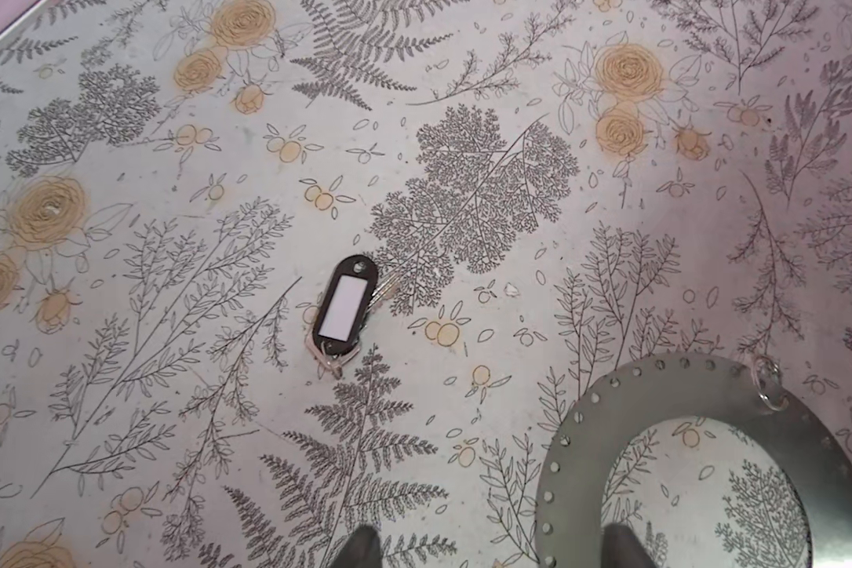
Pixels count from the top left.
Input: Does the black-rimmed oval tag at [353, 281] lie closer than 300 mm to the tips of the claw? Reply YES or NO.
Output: YES.
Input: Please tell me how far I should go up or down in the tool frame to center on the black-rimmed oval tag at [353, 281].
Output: Down by 41 mm.
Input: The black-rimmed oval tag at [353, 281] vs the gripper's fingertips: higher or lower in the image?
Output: Higher.
